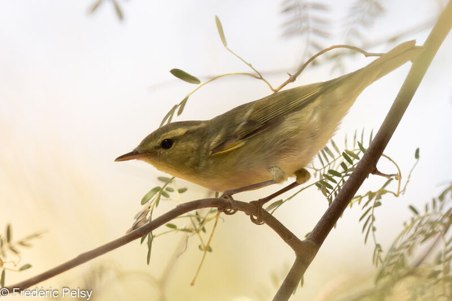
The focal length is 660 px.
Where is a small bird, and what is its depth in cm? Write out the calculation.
Location: (262, 133)
Edge pixels: (115, 160), (420, 49)
Span in the image = √((420 - 115)² + (160 - 49)²) = 325 px
Real span ≈ 12.1 cm
Depth = focal length · real span / span in the image = 660 · 12.1 / 325 = 24.6 cm
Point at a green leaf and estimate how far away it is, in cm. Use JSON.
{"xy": [220, 31], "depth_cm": 19.5}
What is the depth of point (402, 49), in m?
0.205
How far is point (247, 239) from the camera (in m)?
0.298
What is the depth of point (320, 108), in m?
0.246
